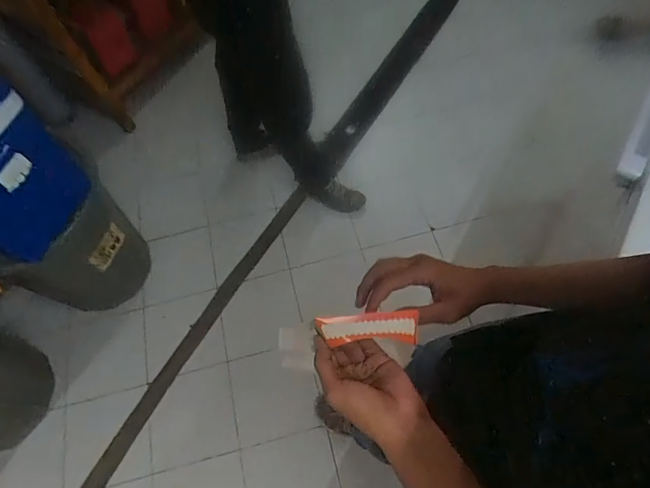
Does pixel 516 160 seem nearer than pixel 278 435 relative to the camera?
No

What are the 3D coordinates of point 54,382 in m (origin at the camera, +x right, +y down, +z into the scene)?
(-0.991, 0.508, 1.544)

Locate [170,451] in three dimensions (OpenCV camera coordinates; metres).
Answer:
(-0.509, 0.684, 1.388)

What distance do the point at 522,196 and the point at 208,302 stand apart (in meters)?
1.359

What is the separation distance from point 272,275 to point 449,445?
1.319 meters

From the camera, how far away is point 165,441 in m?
1.398

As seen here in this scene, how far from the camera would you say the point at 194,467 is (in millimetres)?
1377

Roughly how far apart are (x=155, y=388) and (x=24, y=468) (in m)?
0.468

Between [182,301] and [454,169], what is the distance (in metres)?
1.210

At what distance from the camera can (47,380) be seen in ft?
4.962

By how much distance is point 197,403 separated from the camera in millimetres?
1486

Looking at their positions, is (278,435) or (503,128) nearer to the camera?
(278,435)

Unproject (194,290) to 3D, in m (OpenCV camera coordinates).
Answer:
(-0.549, 0.197, 1.773)

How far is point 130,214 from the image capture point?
1869 mm

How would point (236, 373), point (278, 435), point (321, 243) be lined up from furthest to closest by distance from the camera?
point (321, 243) > point (236, 373) > point (278, 435)

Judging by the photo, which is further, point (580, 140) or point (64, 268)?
point (580, 140)

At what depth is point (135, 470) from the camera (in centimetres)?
136.6

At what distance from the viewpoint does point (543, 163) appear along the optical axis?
1693mm

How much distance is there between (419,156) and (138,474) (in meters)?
1.511

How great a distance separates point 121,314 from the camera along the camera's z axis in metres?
1.643

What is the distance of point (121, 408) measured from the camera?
155.4cm

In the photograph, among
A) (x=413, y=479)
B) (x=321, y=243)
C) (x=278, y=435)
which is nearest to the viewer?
(x=413, y=479)

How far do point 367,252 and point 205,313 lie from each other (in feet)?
2.280
